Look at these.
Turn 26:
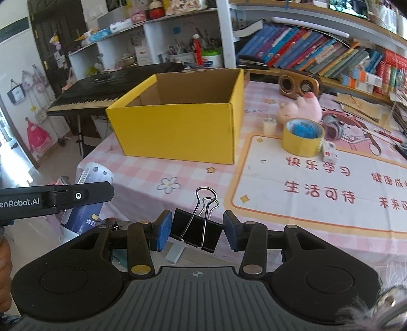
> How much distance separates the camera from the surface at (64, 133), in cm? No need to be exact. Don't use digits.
two hundred fourteen centimetres
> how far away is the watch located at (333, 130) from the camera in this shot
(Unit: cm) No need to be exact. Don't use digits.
thirty-three centimetres
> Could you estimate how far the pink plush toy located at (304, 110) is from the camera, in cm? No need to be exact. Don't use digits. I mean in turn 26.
thirty-five centimetres
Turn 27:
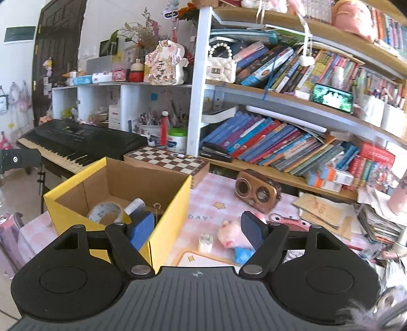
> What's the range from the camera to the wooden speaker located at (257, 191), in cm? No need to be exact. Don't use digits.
fifty-one centimetres
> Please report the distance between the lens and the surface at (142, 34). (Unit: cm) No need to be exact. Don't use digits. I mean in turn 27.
seventy-two centimetres
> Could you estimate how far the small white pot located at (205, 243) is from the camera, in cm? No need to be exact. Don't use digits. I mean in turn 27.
thirty-six centimetres
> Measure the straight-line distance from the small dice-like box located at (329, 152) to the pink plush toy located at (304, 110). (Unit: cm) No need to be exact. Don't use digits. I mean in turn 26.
eleven centimetres
